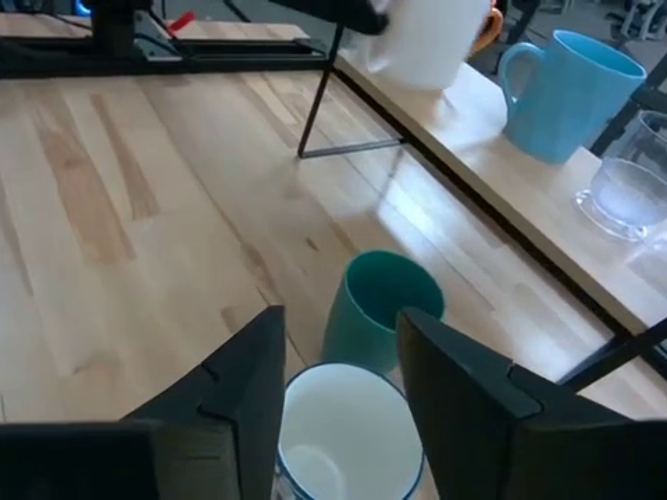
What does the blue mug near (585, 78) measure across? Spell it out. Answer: four inches
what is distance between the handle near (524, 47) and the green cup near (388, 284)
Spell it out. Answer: ten inches
